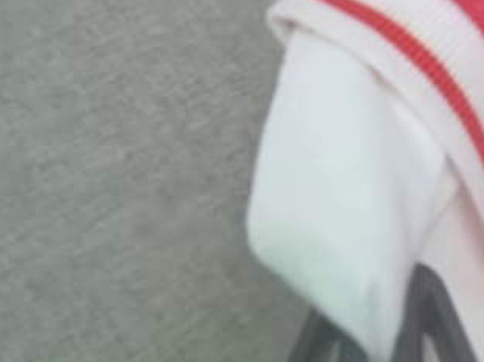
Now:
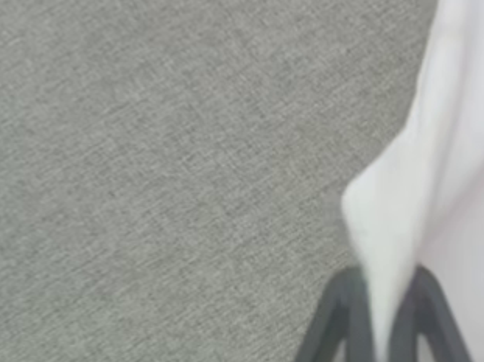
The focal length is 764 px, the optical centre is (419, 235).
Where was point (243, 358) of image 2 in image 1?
out of view
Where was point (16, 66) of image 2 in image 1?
out of view
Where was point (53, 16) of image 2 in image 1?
out of view
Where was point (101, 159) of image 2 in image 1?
out of view
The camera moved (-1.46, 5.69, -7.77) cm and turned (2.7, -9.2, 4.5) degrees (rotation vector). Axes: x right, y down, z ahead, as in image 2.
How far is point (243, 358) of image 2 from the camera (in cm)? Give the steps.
Match in image 1: out of view, so can't triangulate
Depth by eye: about 21.8 cm
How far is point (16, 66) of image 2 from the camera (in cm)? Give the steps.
Match in image 1: out of view, so can't triangulate
Depth by eye: about 26.8 cm
